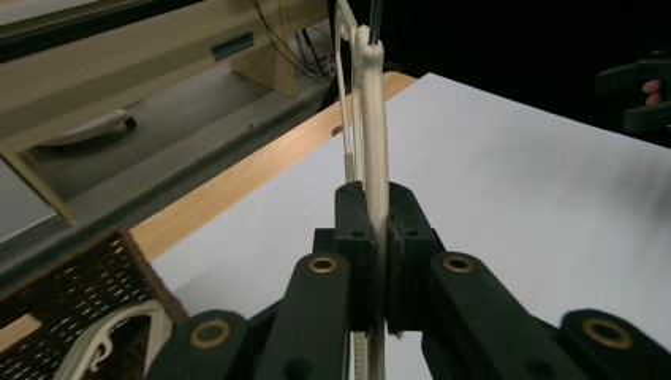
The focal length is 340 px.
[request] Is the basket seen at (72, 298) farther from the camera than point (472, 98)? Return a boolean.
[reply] False
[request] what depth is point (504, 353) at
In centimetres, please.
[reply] 4.9
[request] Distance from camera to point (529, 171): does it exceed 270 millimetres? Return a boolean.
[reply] True
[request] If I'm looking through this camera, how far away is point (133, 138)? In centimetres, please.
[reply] 167.6
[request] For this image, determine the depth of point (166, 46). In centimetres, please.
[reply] 130.5
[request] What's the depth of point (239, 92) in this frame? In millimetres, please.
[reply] 1920
